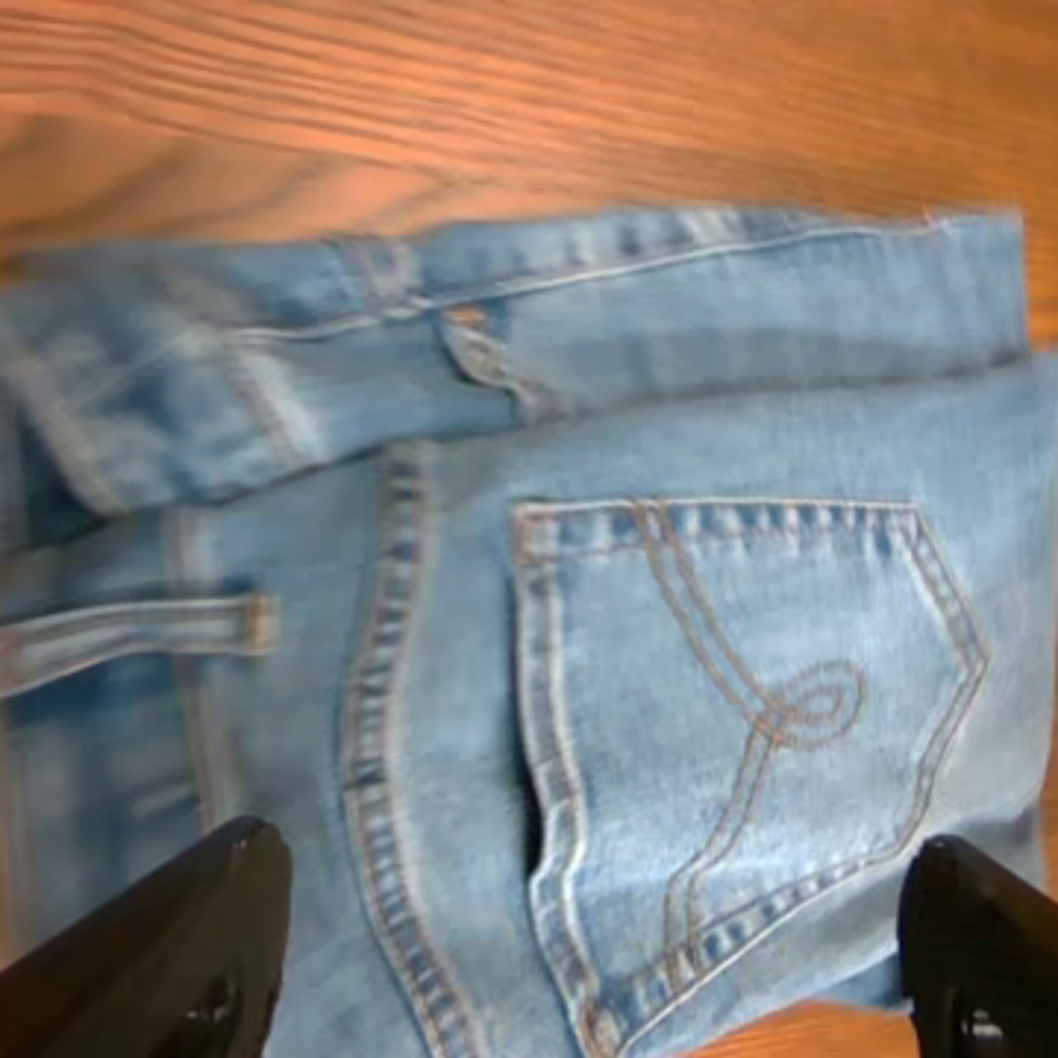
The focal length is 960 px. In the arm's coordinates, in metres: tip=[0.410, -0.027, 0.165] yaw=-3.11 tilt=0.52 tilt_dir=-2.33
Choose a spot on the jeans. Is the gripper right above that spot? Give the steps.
Jeans: at (504, 533)
Going straight down, the gripper lands at: (381, 624)
Error right in the image ≈ 0.029 m
Error up in the image ≈ 0.019 m
Image right, in the arm's axes = (cos(yaw), sin(yaw)) = (cos(-3.11), sin(-3.11)) = (-1.000, -0.032)
Image up, in the arm's axes = (-sin(yaw), cos(yaw)) = (0.032, -1.000)
Move = error right · image right + error up · image up = 0.029 · (-1.000, -0.032) + 0.019 · (0.032, -1.000) = (-0.028, -0.020) m
Goal = tip + move = (0.410, -0.027) + (-0.028, -0.020) = (0.382, -0.047) m
Distance to move = √((-0.028)² + (-0.020)²) = 0.034 m
Lined up (within 0.02 m)? 0.034 ≥ 0.02, so no
